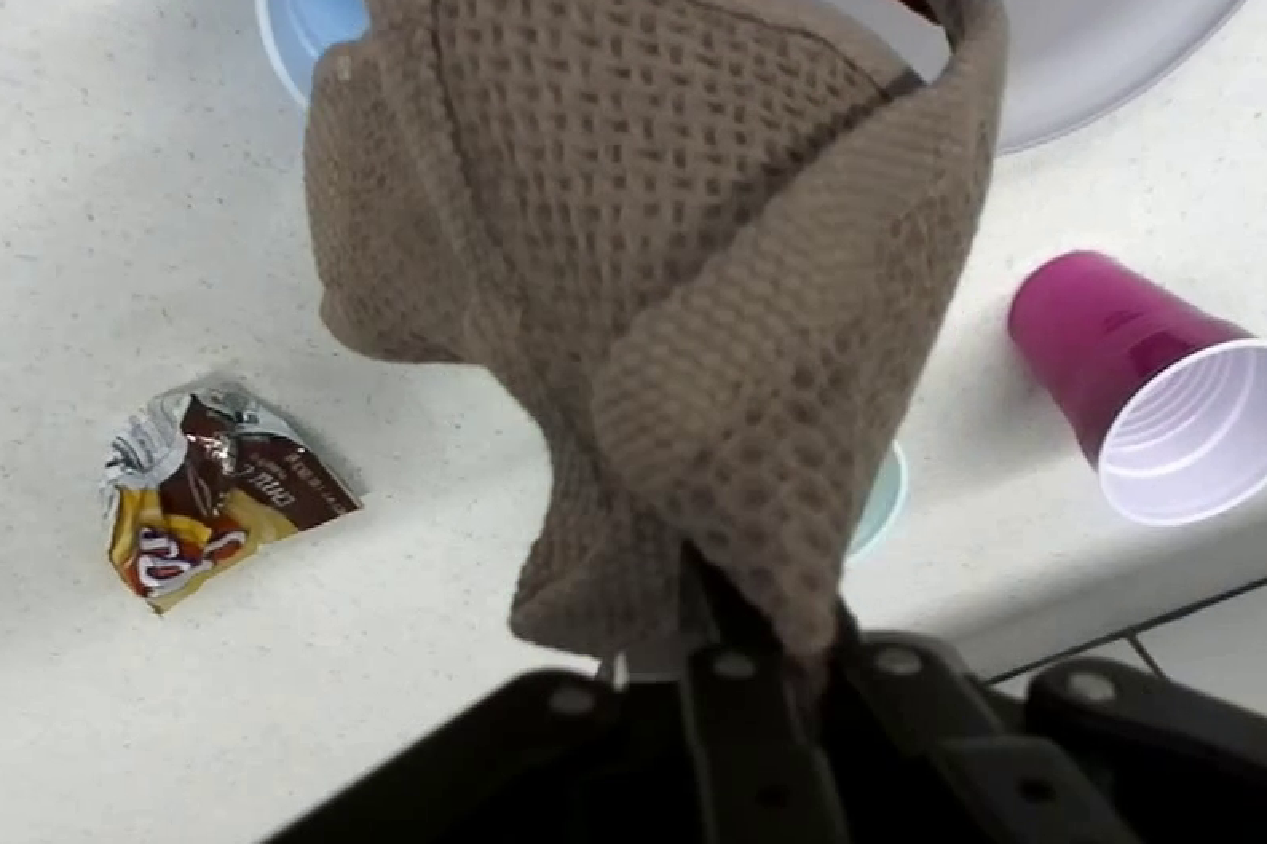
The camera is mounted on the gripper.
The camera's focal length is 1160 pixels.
### What would you say the width of the crumpled foil snack wrapper @ (x=219, y=485) is?
(A) 0.057 m (B) 0.153 m (C) 0.094 m (D) 0.035 m
C

### Please tell me the depth of the crumpled foil snack wrapper @ (x=219, y=485) as seen from the camera.
(A) 0.510 m (B) 1.434 m (C) 0.855 m
A

### Give me the range from the camera to the cloth @ (x=656, y=217).
(A) 0.075 m (B) 0.301 m (C) 0.151 m (D) 0.601 m
C

